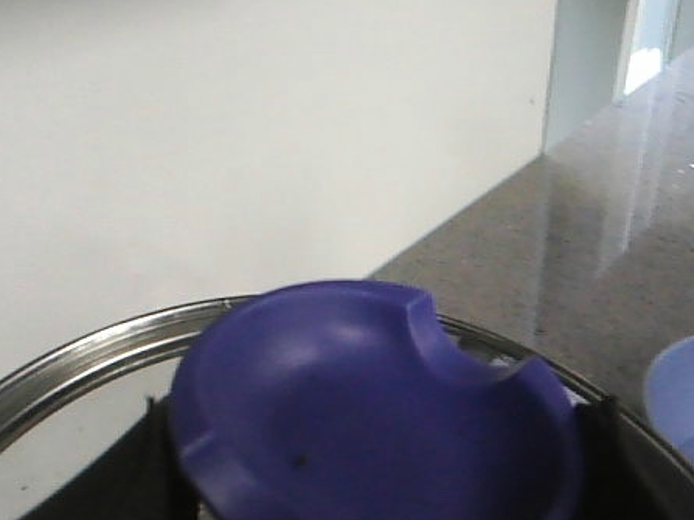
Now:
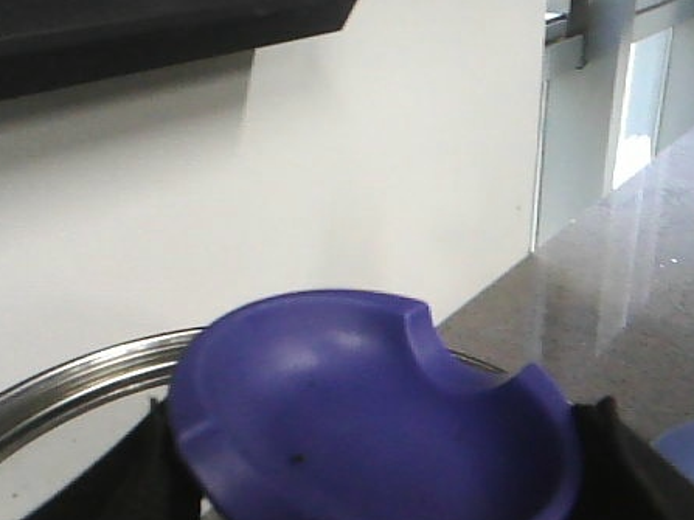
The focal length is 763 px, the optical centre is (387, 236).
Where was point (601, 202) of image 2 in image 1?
[616, 104]
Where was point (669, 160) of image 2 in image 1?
[689, 64]
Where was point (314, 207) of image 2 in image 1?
[316, 81]
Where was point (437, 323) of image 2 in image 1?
[441, 222]
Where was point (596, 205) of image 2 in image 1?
[612, 107]
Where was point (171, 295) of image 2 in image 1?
[155, 168]
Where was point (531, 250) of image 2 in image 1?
[543, 150]
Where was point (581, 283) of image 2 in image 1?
[595, 185]
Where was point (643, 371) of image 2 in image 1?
[660, 277]
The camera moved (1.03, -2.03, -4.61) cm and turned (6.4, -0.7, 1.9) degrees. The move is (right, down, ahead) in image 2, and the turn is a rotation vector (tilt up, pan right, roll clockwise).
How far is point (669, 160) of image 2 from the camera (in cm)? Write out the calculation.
Same point in image 1: (689, 64)
Lens distortion: small
Without the rotation = (689, 64) rotated by (-6.4, 0.7, -1.9) degrees = (689, 141)
Shift in x = 689 - 669 = 20 px
Pixels from centre = 689 - 387 = 302 px
Depth = (focal length · move right - pixels from centre · move ahead) / shift = (763 · 1.03 - 302 · (-4.61)) / 20 = (785.89 - (-1392.22)) / 20 = 2178.11 / 20 = 108.9 cm
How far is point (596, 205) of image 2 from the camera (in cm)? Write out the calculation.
Same point in image 1: (612, 107)
Lens distortion: small
Without the rotation = (612, 107) rotated by (-6.4, 0.7, -1.9) degrees = (616, 186)
Shift in x = 616 - 596 = 20 px
Pixels from centre = 616 - 387 = 229 px
Depth = (focal length · move right - pixels from centre · move ahead) / shift = (763 · 1.03 - 229 · (-4.61)) / 20 = (785.89 - (-1055.69)) / 20 = 1841.58 / 20 = 92.1 cm
